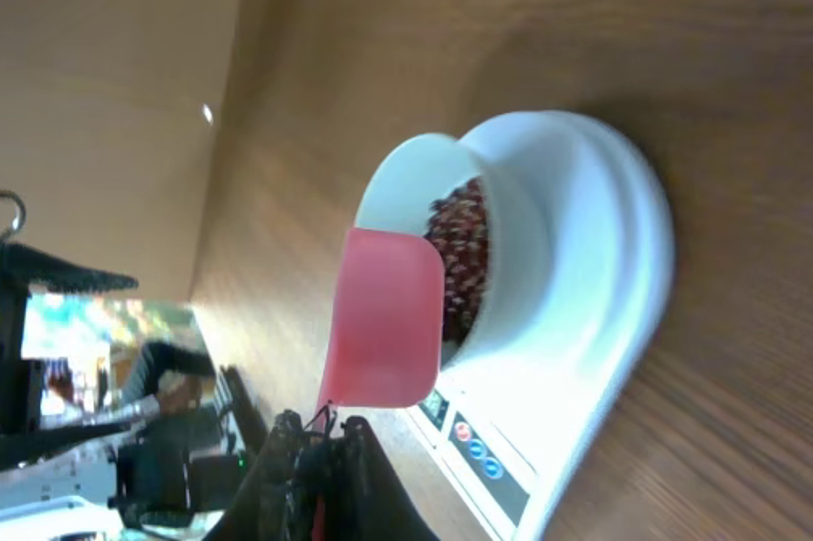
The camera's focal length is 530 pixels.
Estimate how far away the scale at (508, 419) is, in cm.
26.7
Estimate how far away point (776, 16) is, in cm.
20.2
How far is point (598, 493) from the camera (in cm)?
25.0
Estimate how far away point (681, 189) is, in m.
0.229
